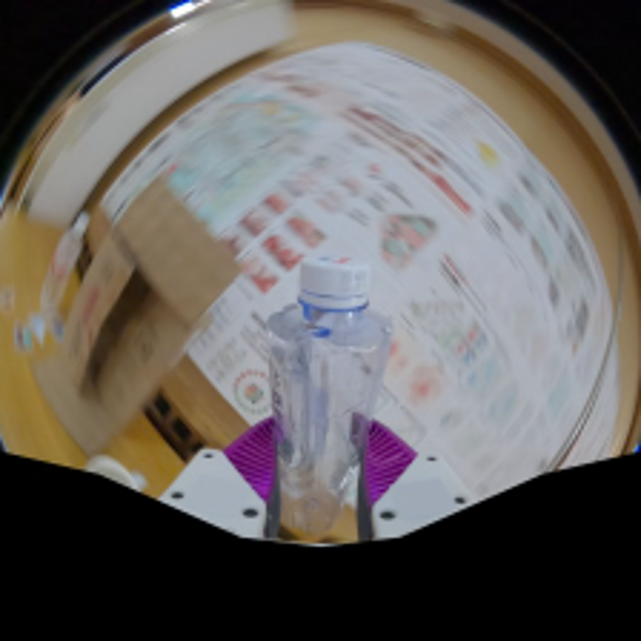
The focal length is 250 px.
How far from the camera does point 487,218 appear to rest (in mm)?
452

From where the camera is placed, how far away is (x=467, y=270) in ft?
1.475

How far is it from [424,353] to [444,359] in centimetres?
4.7

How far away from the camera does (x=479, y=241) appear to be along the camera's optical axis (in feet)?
1.479

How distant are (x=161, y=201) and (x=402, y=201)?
43.9cm

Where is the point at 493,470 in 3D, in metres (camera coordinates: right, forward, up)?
(0.447, 0.430, -0.391)

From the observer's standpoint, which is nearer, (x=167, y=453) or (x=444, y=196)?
(x=167, y=453)

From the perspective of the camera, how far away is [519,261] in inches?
17.61

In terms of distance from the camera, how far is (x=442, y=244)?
45.2 centimetres

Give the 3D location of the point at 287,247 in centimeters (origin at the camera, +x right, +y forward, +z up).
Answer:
(-6.3, 45.9, 13.6)

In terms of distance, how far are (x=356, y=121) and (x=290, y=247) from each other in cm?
38.0

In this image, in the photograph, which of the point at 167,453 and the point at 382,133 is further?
the point at 382,133

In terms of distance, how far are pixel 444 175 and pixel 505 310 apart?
0.336m

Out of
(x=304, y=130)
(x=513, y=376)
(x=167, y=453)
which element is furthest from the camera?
(x=304, y=130)

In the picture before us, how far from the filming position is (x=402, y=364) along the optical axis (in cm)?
44.8

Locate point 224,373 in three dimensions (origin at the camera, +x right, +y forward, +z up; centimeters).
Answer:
(-18.5, 44.9, -10.3)

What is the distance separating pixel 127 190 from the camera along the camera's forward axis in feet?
1.577

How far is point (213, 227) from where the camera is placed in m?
0.468

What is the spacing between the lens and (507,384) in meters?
0.438

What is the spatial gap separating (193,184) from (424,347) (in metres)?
0.628

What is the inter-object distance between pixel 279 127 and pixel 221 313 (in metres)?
0.469

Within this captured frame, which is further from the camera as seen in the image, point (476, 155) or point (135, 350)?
point (476, 155)

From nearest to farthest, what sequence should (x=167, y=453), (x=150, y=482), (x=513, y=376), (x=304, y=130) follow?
(x=150, y=482), (x=167, y=453), (x=513, y=376), (x=304, y=130)
